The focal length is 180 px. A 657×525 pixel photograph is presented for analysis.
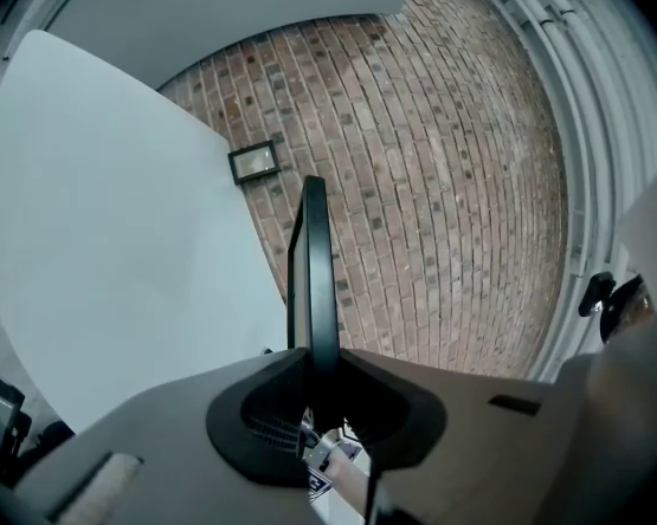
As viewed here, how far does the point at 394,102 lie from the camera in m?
0.481

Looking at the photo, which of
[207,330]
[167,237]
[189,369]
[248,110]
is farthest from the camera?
[248,110]

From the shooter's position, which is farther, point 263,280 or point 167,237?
point 263,280

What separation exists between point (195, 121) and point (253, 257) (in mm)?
417

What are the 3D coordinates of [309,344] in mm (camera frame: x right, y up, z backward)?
(-11, -49, -100)

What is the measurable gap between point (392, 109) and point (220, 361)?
838 mm

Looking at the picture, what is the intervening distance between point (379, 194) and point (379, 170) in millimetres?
79

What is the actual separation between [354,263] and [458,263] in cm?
44.3

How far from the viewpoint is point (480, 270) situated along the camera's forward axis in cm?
66.9

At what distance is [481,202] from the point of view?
58.7 centimetres

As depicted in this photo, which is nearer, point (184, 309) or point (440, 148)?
point (184, 309)

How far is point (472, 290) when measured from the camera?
69.5 centimetres

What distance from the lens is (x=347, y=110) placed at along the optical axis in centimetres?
48.9

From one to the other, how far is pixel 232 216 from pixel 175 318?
12.71 inches

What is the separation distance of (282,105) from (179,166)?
1.385ft

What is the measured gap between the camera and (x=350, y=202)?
57.7 centimetres

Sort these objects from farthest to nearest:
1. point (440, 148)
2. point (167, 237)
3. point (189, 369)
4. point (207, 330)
point (440, 148) > point (207, 330) > point (167, 237) > point (189, 369)

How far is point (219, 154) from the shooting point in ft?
1.412

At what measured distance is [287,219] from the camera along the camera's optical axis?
58.2 centimetres

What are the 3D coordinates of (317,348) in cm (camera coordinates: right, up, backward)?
(-0.6, -5.0, -9.9)

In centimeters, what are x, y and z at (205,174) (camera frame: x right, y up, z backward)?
(-29.0, 21.1, -34.7)

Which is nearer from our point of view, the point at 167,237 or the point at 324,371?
the point at 324,371

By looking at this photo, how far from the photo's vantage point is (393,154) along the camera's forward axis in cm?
53.5
